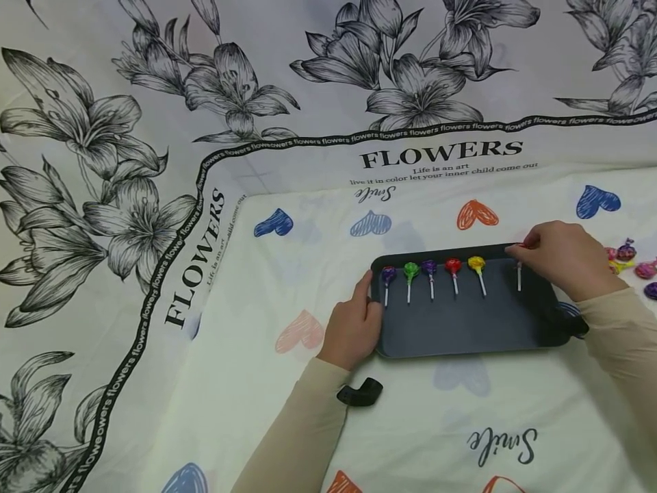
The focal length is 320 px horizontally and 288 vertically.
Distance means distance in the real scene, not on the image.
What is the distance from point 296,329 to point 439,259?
27.1 centimetres

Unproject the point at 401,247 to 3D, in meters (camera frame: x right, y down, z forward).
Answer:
(0.136, 0.002, 0.587)

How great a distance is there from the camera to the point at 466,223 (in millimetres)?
577

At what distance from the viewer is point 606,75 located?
1.315 ft

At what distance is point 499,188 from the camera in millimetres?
598

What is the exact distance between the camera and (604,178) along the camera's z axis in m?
0.556

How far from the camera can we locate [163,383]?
0.507 m

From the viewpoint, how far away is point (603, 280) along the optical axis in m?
0.327

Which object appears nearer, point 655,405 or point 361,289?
point 655,405

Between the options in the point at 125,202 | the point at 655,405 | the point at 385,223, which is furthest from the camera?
the point at 385,223

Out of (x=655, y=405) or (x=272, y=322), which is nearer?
(x=655, y=405)

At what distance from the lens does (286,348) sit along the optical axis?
521mm

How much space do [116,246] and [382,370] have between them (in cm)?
41.3

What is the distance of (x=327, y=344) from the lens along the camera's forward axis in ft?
1.479

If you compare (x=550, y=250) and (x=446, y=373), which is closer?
(x=550, y=250)

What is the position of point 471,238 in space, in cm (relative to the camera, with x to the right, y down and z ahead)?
(26.1, -1.7, 56.0)

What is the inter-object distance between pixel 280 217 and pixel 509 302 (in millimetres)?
469

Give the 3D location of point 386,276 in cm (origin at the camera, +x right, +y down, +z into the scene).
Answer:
(9.8, 5.7, 53.2)

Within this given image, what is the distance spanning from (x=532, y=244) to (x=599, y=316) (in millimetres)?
158

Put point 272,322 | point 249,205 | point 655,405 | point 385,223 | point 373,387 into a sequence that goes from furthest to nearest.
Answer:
point 249,205, point 385,223, point 272,322, point 373,387, point 655,405

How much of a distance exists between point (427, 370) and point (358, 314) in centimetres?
13.4

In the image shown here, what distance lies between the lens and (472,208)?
23.33 inches

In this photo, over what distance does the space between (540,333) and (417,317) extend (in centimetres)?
17.4
